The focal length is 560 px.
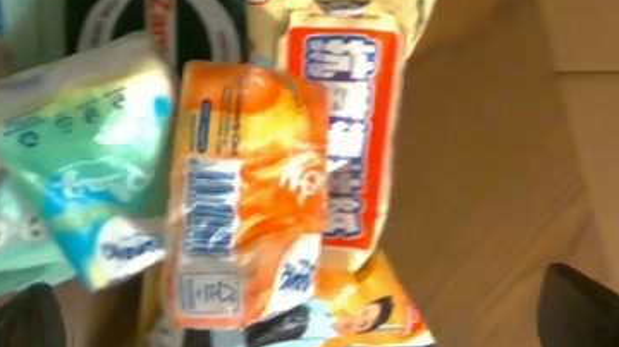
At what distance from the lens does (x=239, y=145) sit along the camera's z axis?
0.15 metres

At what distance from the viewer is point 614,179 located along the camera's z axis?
457 mm

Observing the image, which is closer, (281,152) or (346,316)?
(281,152)

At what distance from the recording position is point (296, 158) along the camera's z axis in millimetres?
162

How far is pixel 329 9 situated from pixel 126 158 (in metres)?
0.10

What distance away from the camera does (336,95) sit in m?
0.21

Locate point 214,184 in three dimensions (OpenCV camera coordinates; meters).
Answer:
(-0.026, 0.003, 0.154)

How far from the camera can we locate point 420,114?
33.1 centimetres

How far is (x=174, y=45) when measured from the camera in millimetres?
165

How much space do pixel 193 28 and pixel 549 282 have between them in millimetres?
122

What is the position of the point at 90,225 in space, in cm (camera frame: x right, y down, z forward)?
(-6.4, 1.5, 16.1)

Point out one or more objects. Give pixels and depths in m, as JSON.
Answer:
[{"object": "orange packet", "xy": [241, 201], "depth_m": 0.158}, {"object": "small tissue pack", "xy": [78, 158], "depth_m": 0.153}, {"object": "yellow bag", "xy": [327, 4], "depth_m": 0.208}, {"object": "dark box", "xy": [155, 11], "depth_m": 0.164}]

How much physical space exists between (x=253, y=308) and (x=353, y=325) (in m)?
0.06

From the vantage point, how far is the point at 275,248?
16.7cm

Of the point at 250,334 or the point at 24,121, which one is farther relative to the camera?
the point at 250,334

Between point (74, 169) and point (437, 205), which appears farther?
point (437, 205)

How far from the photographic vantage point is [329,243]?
0.21 metres

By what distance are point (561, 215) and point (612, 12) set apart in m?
0.15
